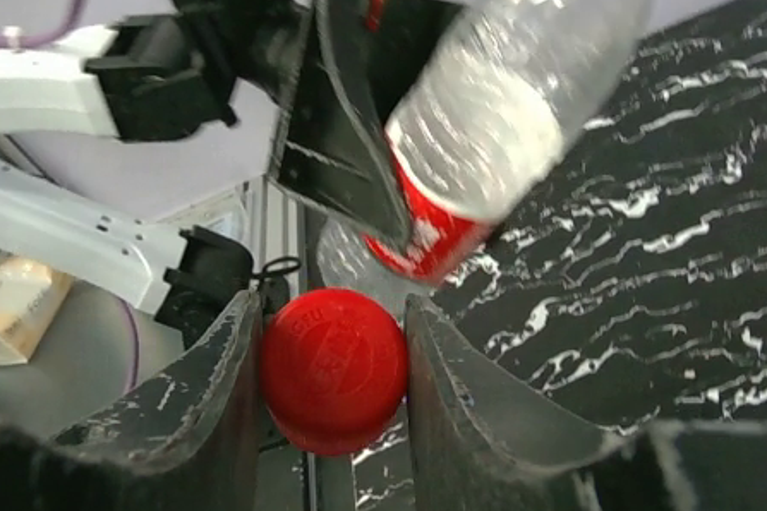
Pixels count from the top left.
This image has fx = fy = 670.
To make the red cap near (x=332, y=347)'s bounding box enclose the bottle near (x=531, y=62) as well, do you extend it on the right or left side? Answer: right
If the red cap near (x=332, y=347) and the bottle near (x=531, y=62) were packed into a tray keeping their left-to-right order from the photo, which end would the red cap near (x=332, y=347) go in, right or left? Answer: left
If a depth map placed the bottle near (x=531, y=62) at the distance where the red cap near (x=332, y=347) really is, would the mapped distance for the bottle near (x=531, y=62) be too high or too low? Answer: too low
